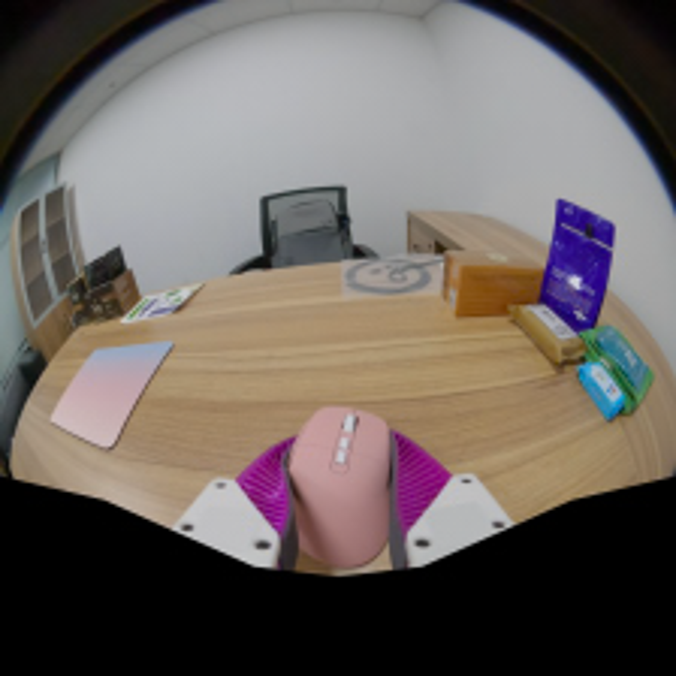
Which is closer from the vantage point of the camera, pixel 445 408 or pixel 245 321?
pixel 445 408

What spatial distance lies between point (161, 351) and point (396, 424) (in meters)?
0.342

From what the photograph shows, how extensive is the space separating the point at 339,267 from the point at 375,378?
0.336 m

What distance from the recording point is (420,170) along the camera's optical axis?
132.2 centimetres

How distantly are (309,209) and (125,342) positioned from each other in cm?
92.8

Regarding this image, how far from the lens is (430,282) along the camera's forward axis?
43.8cm

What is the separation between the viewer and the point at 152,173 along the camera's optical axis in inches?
48.09

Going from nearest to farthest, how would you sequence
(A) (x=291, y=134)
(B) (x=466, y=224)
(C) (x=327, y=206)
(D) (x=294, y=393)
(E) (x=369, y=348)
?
(D) (x=294, y=393) → (E) (x=369, y=348) → (B) (x=466, y=224) → (C) (x=327, y=206) → (A) (x=291, y=134)

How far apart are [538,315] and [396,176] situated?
1441 millimetres

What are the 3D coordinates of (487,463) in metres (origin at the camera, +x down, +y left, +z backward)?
(0.099, -0.117, -0.165)

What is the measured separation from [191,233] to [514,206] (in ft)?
6.358

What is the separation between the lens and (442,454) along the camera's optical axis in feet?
0.594

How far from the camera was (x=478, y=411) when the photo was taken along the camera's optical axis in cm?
20.8

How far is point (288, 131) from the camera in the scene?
3.909 ft

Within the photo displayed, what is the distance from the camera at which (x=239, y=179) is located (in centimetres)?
135.3

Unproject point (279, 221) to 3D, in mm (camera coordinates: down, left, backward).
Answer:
(-506, 259, -1059)

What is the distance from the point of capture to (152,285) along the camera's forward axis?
1716 mm

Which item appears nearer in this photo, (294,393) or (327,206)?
(294,393)

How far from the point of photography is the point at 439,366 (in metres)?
0.264

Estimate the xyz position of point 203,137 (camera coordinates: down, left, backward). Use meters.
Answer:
(-1.298, 0.875, -1.145)

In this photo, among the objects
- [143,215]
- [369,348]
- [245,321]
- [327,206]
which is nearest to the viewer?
[369,348]

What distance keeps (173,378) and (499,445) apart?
14.22 inches

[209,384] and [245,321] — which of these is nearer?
[209,384]
